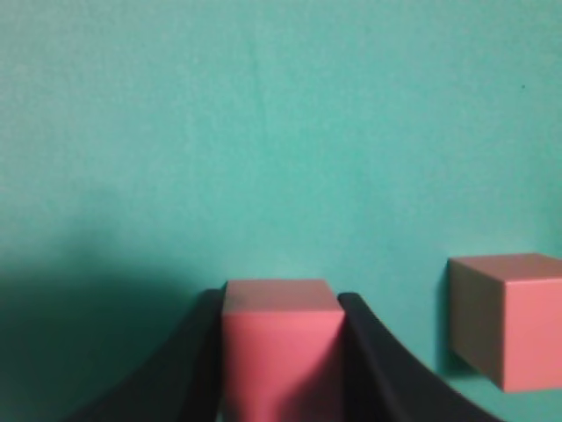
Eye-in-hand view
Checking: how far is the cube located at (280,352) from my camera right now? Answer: 101 millimeters.
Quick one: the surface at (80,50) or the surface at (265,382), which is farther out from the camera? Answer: The surface at (80,50).
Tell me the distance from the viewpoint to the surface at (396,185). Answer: 136 millimeters.
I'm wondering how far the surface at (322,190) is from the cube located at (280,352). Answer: 52 millimeters.
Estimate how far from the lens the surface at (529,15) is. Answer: 138 millimeters.
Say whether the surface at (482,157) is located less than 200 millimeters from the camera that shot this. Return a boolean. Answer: True
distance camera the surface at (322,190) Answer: 134 millimeters.
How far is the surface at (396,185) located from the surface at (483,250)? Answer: 36 millimeters.
